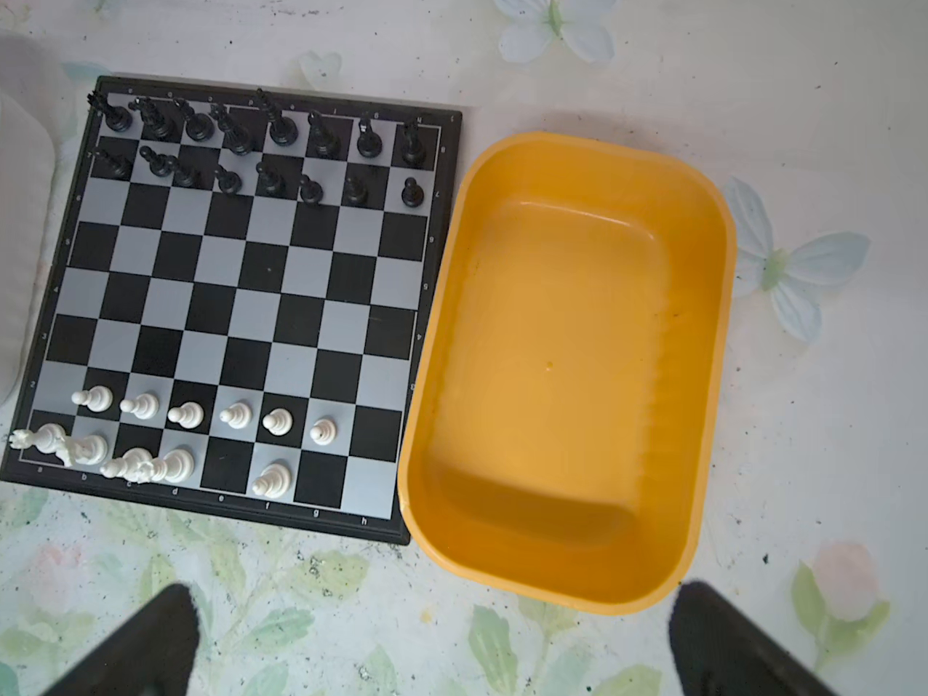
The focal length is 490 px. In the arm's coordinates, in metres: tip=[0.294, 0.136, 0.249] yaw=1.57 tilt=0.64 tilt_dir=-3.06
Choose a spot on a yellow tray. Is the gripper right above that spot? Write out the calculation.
Yellow tray: at (566, 394)
Spot straight below the gripper: (452, 473)
Offset right in the image ≈ 0.079 m
Offset up in the image ≈ 0.047 m
Image right, in the arm's axes = (cos(yaw), sin(yaw)) = (cos(1.57), sin(1.57)) = (0.001, 1.000)
Image up, in the arm's axes = (-sin(yaw), cos(yaw)) = (-1.000, 0.001)
Move = offset right * image right + offset up * image up = 0.079 * (0.001, 1.000) + 0.047 * (-1.000, 0.001) = (-0.047, 0.079) m
New position = tip + move = (0.294, 0.136) + (-0.047, 0.079) = (0.247, 0.215) m
Length of the move = sqrt((-0.047)^2 + 0.079^2) = 0.092 m
Lined up (within 0.02 m)? 0.092 >= 0.02, so no
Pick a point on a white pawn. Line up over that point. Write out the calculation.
White pawn: at (96, 398)
Spot straight below the gripper: (452, 473)
Offset right in the image ≈ -0.238 m
Offset up in the image ≈ 0.048 m
Image right, in the arm's axes = (cos(yaw), sin(yaw)) = (cos(1.57), sin(1.57)) = (0.001, 1.000)
Image up, in the arm's axes = (-sin(yaw), cos(yaw)) = (-1.000, 0.001)
Move = offset right * image right + offset up * image up = -0.238 * (0.001, 1.000) + 0.048 * (-1.000, 0.001) = (-0.048, -0.238) m
New position = tip + move = (0.294, 0.136) + (-0.048, -0.238) = (0.246, -0.102) m
Length of the move = sqrt((-0.048)^2 + (-0.238)^2) = 0.243 m
Lined up before moving (within 0.02 m)? 0.243 >= 0.02, so no
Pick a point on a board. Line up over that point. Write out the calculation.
Board: at (217, 297)
Spot straight below the gripper: (452, 473)
Offset right in the image ≈ -0.162 m
Offset up in the image ≈ 0.113 m
Image right, in the arm's axes = (cos(yaw), sin(yaw)) = (cos(1.57), sin(1.57)) = (0.001, 1.000)
Image up, in the arm's axes = (-sin(yaw), cos(yaw)) = (-1.000, 0.001)
Move = offset right * image right + offset up * image up = -0.162 * (0.001, 1.000) + 0.113 * (-1.000, 0.001) = (-0.113, -0.162) m
New position = tip + move = (0.294, 0.136) + (-0.113, -0.162) = (0.181, -0.026) m
Length of the move = sqrt((-0.113)^2 + (-0.162)^2) = 0.198 m
Lined up before moving (within 0.02 m)? 0.198 >= 0.02, so no
